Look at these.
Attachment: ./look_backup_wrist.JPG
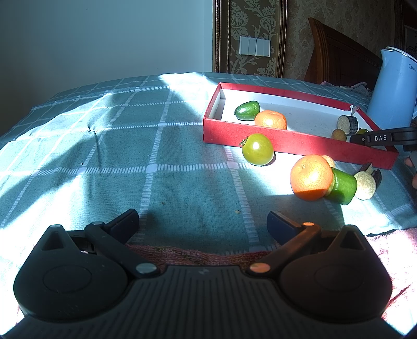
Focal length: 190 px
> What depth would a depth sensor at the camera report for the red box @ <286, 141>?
21.8 cm
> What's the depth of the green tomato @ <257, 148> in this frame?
19.5 cm
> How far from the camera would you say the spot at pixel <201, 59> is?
77.8 cm
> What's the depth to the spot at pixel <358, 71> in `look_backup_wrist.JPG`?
100.2 cm
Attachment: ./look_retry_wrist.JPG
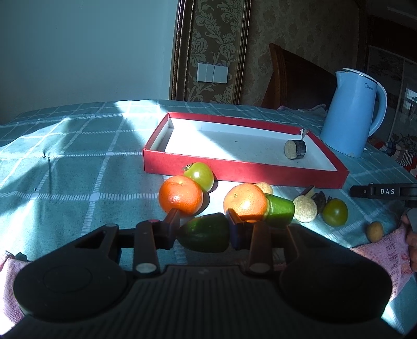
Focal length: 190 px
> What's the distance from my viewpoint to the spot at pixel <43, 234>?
13.2 cm
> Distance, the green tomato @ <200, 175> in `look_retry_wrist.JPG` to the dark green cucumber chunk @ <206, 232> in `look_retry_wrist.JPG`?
9.3 cm
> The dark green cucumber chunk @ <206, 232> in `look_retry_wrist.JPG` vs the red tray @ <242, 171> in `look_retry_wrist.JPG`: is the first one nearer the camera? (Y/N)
Y
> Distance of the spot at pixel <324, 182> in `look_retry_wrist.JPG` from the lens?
25.4 cm
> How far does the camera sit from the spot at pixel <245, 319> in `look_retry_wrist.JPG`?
3.7 cm
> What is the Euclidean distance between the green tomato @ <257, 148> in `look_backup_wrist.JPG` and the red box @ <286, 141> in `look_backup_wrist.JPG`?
5.1 cm
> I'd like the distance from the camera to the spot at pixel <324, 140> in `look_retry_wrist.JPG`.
47.4 cm
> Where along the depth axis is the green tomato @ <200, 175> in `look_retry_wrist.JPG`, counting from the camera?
21.3 cm
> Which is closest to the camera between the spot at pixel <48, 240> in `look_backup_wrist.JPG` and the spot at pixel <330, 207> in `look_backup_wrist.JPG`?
The spot at pixel <48, 240> in `look_backup_wrist.JPG`
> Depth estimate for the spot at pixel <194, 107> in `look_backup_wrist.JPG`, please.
34.7 cm
